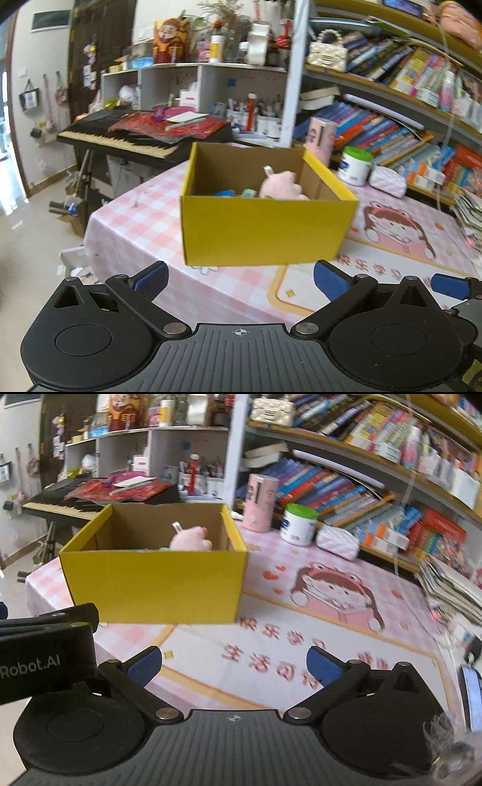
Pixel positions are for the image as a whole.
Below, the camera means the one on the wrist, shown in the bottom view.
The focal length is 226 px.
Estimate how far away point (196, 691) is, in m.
0.239
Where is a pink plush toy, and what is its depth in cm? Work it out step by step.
Location: (191, 538)
Endpoints: (173, 535), (211, 542)
Size in pixels = sqrt((211 - 173)^2 + (542 - 535)^2) = 39 px
Physical size: about 7.1 cm
Distance = focal length * physical size / size in pixels = 226 * 7.1 / 39 = 41.1 cm
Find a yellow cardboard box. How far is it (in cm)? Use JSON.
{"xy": [153, 583], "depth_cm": 26.8}
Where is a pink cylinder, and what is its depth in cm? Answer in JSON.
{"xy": [261, 502], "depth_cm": 58.5}
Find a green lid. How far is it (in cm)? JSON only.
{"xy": [302, 511], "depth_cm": 55.8}
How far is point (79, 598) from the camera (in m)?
0.263
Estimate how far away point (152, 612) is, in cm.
29.6
